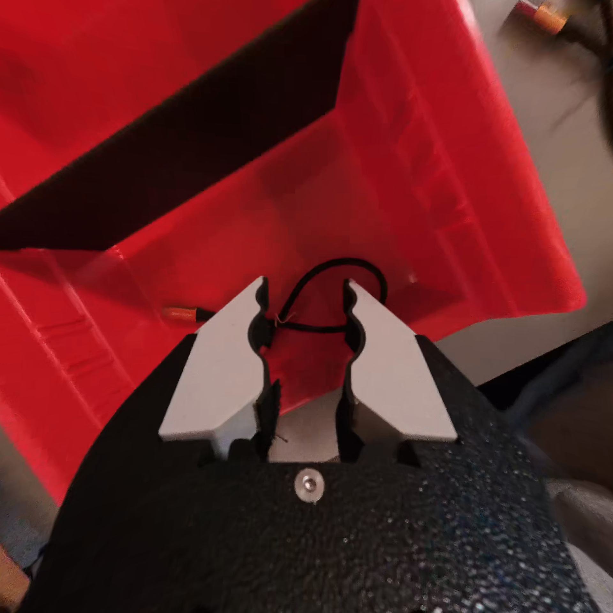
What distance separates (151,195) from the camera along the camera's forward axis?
15.0 centimetres

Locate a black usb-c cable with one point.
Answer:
(335,265)

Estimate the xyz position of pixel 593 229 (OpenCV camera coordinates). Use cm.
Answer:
(19.1, -5.2, 17.1)

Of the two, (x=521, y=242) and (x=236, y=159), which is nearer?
(x=521, y=242)

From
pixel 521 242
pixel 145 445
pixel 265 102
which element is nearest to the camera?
pixel 145 445

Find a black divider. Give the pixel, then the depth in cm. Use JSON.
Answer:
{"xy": [185, 149], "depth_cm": 12.8}

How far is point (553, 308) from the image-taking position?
0.296 feet

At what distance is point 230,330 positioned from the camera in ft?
0.310

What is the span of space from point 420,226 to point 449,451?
0.384ft

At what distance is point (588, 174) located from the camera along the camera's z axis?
16.7 cm

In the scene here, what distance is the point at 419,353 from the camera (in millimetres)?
85

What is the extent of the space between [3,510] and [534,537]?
16.11 inches

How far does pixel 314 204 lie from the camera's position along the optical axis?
17.8cm

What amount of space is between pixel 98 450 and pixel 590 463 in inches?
14.28

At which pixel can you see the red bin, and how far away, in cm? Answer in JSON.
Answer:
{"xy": [431, 199], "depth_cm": 12.1}

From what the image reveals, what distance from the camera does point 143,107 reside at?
17.7 cm

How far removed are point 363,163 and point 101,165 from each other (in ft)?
0.463

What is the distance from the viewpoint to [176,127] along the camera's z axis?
11.2 cm

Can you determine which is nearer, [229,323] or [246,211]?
[229,323]

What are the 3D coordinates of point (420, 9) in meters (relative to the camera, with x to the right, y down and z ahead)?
(0.036, -0.094, 0.081)
